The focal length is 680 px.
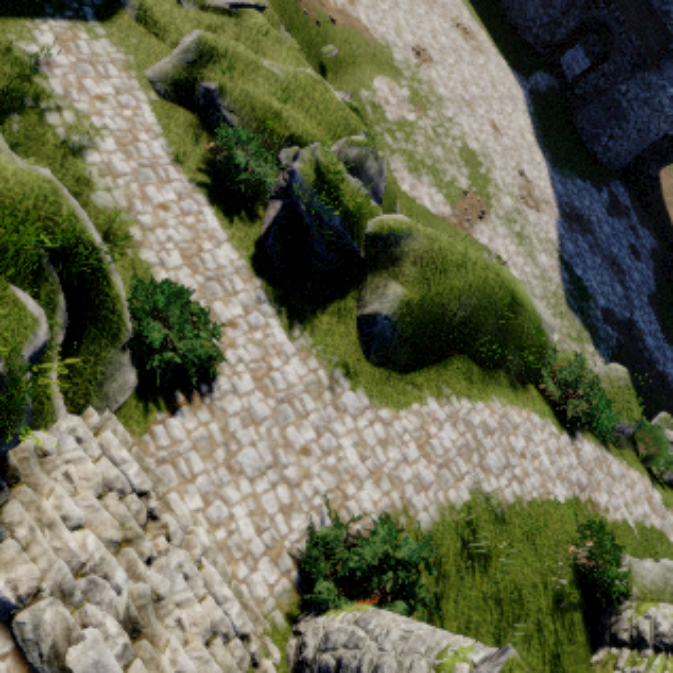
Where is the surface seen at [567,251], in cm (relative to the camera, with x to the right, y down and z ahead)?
(1010, -376, 2870)

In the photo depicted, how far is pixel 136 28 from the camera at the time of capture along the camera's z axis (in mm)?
15632

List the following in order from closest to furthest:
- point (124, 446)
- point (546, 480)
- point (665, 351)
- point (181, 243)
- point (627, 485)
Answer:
point (124, 446) → point (181, 243) → point (546, 480) → point (627, 485) → point (665, 351)

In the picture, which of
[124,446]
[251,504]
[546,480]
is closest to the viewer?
[124,446]

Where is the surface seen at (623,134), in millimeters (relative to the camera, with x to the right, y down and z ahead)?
(15706, -11075, 35238)

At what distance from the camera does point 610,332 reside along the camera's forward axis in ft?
92.9

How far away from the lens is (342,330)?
1487 cm

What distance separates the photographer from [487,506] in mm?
14971

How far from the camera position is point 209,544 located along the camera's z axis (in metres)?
10.8

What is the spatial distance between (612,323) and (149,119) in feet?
71.8

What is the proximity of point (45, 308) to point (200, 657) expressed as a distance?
4.95 metres

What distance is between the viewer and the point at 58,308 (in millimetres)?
9577

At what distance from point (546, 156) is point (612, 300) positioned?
7825 mm

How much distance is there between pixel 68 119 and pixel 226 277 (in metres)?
4.32

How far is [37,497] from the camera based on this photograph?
8498mm

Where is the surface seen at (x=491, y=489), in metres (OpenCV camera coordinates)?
(3.47, 3.31, 15.27)

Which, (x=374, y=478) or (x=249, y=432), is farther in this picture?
(x=374, y=478)

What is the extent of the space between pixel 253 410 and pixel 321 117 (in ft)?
29.2

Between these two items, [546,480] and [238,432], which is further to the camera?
[546,480]

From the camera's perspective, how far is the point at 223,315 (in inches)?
523

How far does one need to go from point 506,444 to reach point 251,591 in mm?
7547

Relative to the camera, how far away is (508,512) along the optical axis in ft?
50.2

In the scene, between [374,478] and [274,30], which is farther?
[274,30]
